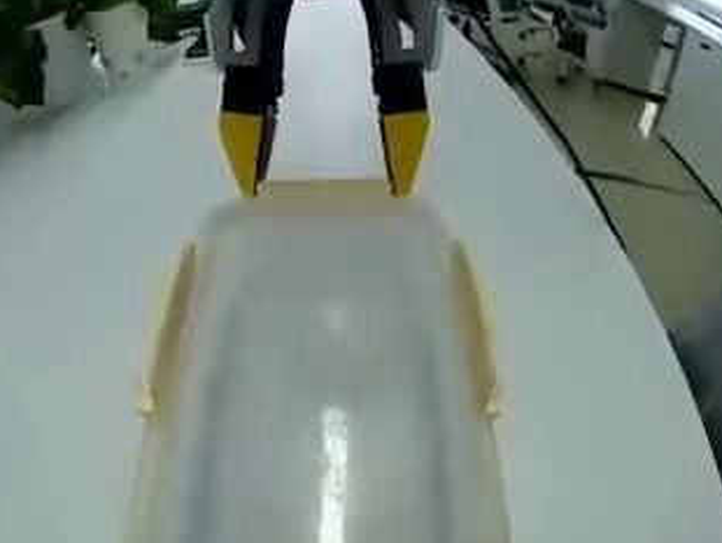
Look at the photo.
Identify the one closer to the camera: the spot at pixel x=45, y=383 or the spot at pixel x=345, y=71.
the spot at pixel x=45, y=383
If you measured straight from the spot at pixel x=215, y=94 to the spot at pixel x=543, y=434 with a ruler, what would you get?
47.1 cm
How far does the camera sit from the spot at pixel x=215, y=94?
50.9 cm
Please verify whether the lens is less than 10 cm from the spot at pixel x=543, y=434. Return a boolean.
false
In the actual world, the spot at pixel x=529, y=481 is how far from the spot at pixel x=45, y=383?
25.8 cm
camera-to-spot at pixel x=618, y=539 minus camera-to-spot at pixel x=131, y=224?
-15.6 cm
